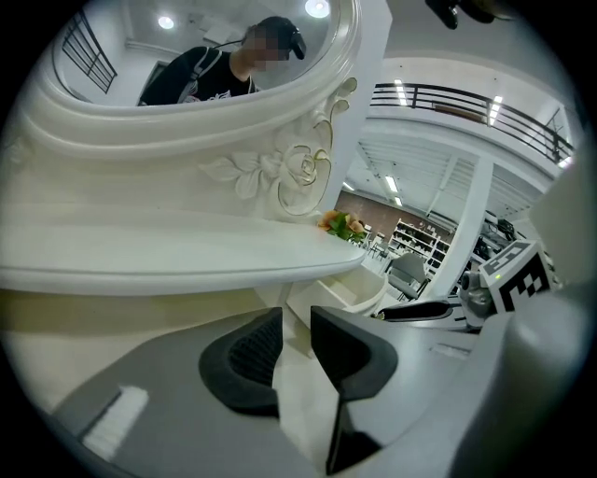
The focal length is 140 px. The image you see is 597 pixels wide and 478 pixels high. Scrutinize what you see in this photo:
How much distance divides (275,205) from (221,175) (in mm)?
93

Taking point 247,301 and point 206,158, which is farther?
point 247,301

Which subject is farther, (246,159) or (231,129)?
(246,159)

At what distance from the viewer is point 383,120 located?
1691 mm

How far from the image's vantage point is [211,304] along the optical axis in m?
0.14

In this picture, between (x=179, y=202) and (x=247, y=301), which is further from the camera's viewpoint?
(x=247, y=301)

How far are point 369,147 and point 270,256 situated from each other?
142.87 inches

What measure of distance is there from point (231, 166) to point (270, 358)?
196 millimetres

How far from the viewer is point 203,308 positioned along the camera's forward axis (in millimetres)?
133

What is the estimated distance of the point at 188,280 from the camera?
0.06 meters

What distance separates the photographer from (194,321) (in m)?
0.12

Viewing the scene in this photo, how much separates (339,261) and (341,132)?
31.9cm

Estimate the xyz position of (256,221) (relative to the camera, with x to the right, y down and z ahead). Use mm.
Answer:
(-60, -24, 198)

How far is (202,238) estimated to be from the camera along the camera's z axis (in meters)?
0.10

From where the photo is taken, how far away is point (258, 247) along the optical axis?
0.411 feet

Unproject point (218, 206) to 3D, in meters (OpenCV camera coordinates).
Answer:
(-0.101, -0.040, 0.163)

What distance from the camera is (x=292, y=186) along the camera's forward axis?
206 mm

